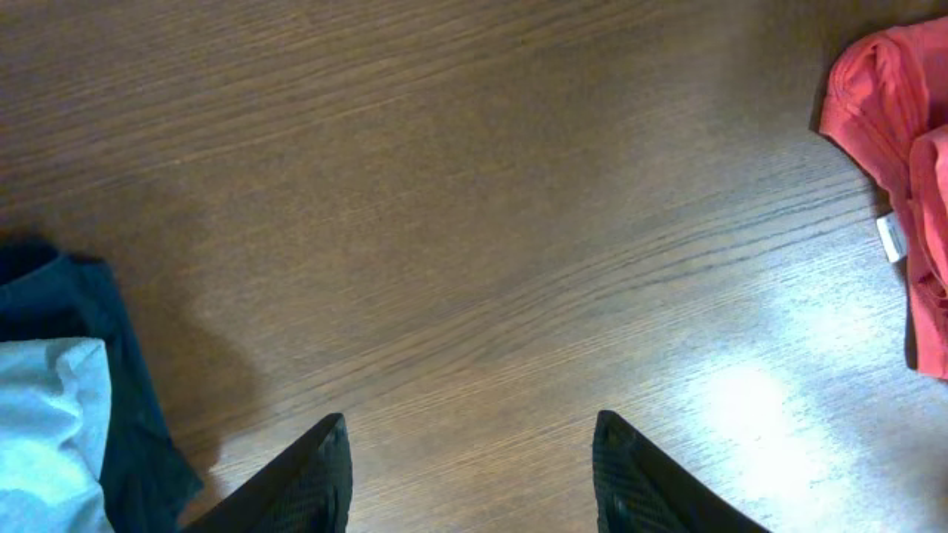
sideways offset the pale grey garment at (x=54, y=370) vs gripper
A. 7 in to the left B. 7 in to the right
A

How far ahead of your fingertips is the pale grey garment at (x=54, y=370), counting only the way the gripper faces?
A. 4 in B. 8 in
A

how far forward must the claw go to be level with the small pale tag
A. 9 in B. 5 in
A

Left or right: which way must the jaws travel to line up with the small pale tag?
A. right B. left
A

